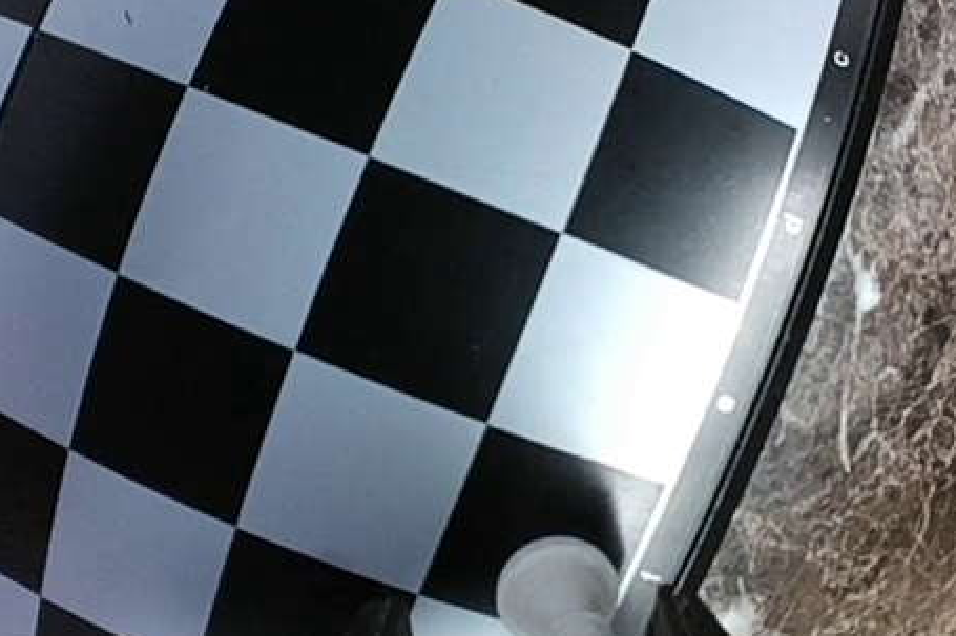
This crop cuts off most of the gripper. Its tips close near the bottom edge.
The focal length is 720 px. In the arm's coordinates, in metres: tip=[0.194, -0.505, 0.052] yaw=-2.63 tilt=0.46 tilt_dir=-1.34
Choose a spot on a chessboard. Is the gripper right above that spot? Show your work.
Chessboard: at (358, 114)
Going straight down, the gripper lands at: (533, 629)
Error right in the image ~ -0.024 m
Error up in the image ~ 0.074 m
Image right, in the arm's axes = (cos(yaw), sin(yaw)) = (cos(-2.63), sin(-2.63)) = (-0.872, -0.490)
Image up, in the arm's axes = (-sin(yaw), cos(yaw)) = (0.490, -0.872)
Move = error right * image right + error up * image up = -0.024 * (-0.872, -0.490) + 0.074 * (0.490, -0.872) = (0.057, -0.053) m
Target = tip + move = (0.194, -0.505) + (0.057, -0.053) = (0.251, -0.558) m
Distance to move = sqrt(0.057**2 + (-0.053)**2) = 0.078 m
Lined up (within 0.02 m)? 0.078 >= 0.02, so no
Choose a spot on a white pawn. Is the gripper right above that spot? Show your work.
White pawn: at (559, 586)
Going straight down, the gripper lands at: (533, 629)
Error right in the image ~ 0.005 m
Error up in the image ~ 0.004 m
Image right, in the arm's axes = (cos(yaw), sin(yaw)) = (cos(-2.63), sin(-2.63)) = (-0.872, -0.490)
Image up, in the arm's axes = (-sin(yaw), cos(yaw)) = (0.490, -0.872)
Move = error right * image right + error up * image up = 0.005 * (-0.872, -0.490) + 0.004 * (0.490, -0.872) = (-0.002, -0.006) m
Target = tip + move = (0.194, -0.505) + (-0.002, -0.006) = (0.192, -0.511) m
Distance to move = sqrt((-0.002)**2 + (-0.006)**2) = 0.006 m
Lined up (within 0.02 m)? 0.006 < 0.02, so yes
